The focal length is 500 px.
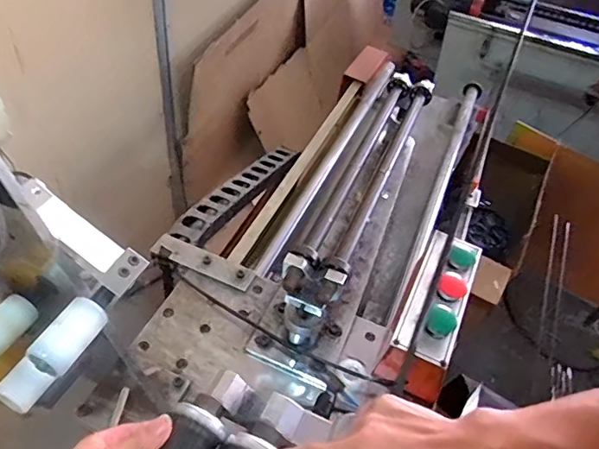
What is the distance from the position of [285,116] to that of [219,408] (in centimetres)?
176.6

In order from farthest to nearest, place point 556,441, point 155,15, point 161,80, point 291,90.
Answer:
point 291,90
point 161,80
point 155,15
point 556,441

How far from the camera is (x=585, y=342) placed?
5.349 ft

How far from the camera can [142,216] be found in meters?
1.537

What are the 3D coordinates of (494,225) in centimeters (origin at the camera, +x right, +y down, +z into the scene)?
(65.8, 0.4, 169.7)

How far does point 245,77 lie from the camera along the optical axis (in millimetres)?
1953

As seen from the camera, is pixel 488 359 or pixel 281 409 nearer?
pixel 281 409

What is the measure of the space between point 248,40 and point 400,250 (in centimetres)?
123.6

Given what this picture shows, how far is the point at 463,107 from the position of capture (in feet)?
4.124

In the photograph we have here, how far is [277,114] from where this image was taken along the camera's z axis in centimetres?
208.9

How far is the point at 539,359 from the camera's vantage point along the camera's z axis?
150.9cm

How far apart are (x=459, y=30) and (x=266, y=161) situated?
1336 millimetres

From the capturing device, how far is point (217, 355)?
2.176 ft

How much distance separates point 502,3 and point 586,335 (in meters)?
1.503

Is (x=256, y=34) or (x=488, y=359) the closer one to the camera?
(x=488, y=359)

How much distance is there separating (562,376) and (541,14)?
2079 millimetres

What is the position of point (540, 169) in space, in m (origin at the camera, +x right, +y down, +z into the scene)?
(0.758, -0.173, 1.587)

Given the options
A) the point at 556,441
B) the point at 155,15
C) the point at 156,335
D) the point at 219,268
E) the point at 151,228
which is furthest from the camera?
the point at 151,228

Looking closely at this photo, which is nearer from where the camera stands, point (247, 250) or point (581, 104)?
point (247, 250)

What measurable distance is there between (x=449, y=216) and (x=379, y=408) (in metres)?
0.702

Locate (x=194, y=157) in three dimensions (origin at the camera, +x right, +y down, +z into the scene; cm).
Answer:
(-33.9, -21.5, 159.5)

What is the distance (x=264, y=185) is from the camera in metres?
1.017

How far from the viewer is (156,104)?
1425mm
